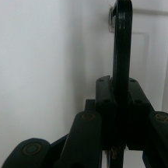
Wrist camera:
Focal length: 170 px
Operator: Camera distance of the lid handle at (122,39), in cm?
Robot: 7.9 cm or so.
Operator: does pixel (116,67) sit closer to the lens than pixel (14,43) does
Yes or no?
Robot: Yes.
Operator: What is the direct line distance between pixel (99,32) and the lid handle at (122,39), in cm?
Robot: I get 10.1 cm.
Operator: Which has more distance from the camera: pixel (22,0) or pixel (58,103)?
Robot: Pixel (58,103) lies farther out.
